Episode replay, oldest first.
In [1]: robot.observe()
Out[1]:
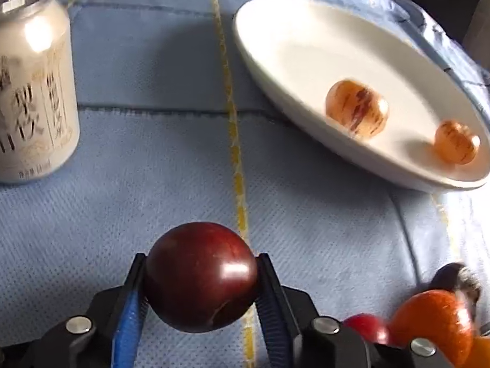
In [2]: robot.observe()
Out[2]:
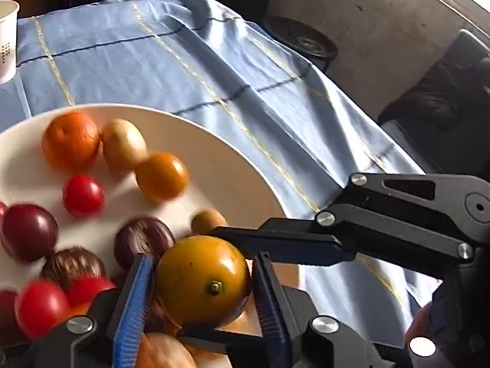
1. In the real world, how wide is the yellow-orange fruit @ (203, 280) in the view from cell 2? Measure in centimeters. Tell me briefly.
About 3.4 cm.
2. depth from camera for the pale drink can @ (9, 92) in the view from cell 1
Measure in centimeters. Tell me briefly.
Around 11.2 cm.
